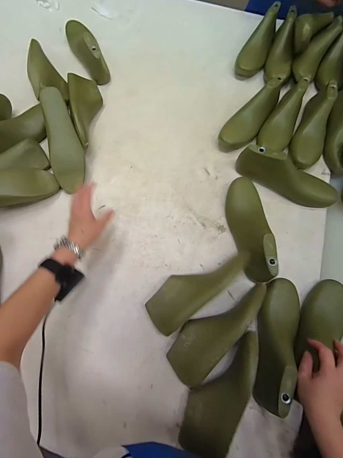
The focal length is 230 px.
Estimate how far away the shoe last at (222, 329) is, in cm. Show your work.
Edges: (262, 284), (180, 380)
Physical size ≈ 26.1 cm
Size in pixels = sqrt((262 - 180)^2 + (380 - 284)^2) = 126 px
Depth = focal length * physical size / size in pixels = 230 * 26.1 / 126 = 47.6 cm
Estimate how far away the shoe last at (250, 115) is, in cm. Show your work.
Edges: (218, 147), (283, 82)
Physical size ≈ 24.5 cm
Size in pixels = sqrt((283 - 218)^2 + (147 - 82)^2) = 92 px
Depth = focal length * physical size / size in pixels = 230 * 24.5 / 92 = 61.2 cm
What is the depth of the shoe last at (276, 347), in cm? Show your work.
Edges: (282, 278), (274, 415)
Physical size ≈ 27.0 cm
Size in pixels = sqrt((282 - 274)^2 + (415 - 278)^2) = 137 px
Depth = focal length * physical size / size in pixels = 230 * 27.0 / 137 = 45.3 cm
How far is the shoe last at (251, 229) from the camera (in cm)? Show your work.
Edges: (233, 180), (268, 280)
Physical size ≈ 24.1 cm
Size in pixels = sqrt((268 - 233)^2 + (280 - 180)^2) = 106 px
Depth = focal length * physical size / size in pixels = 230 * 24.1 / 106 = 52.3 cm
